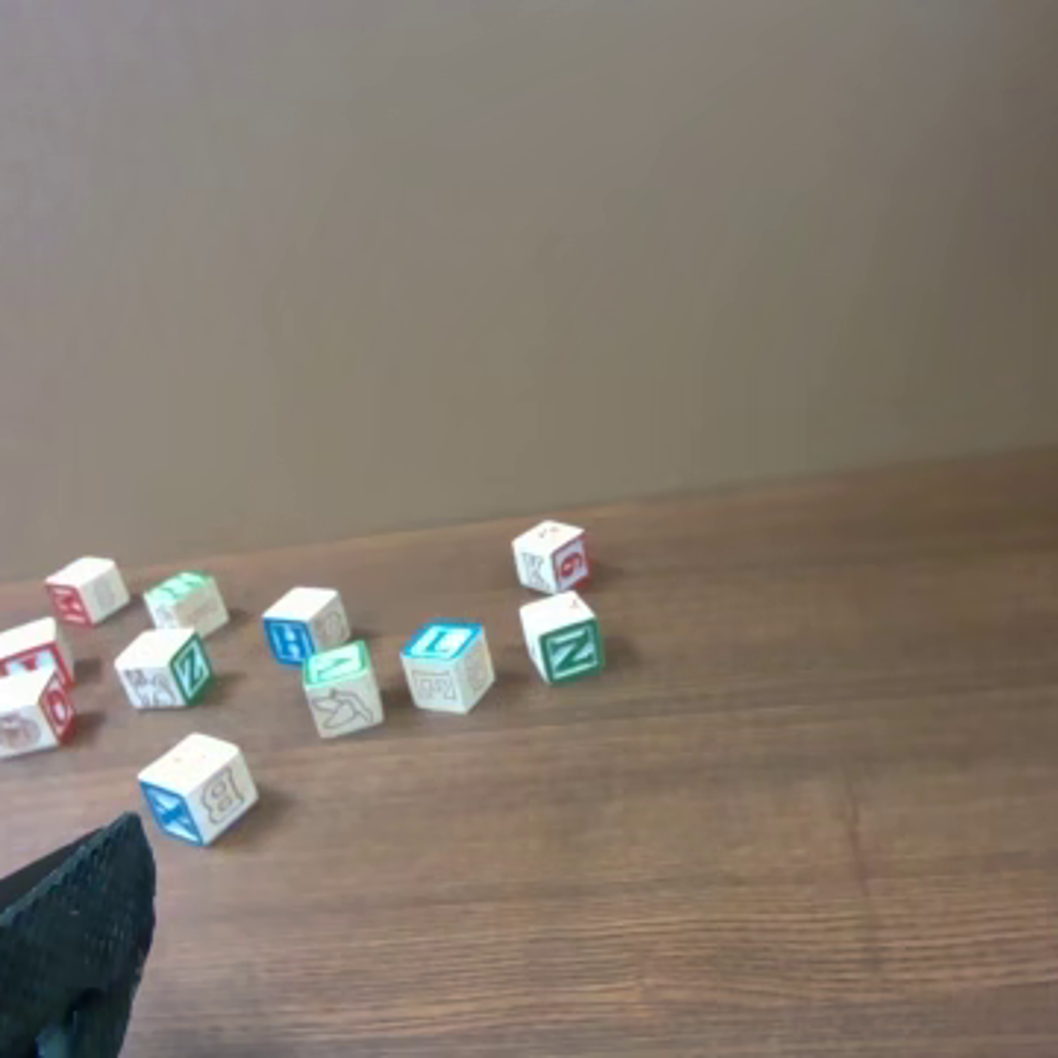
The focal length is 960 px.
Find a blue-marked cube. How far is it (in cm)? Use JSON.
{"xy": [442, 656], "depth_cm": 43.7}
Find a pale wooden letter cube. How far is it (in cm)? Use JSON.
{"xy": [89, 598], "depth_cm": 58.0}
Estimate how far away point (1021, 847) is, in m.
0.325
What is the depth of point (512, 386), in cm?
60.9
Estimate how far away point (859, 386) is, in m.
0.607
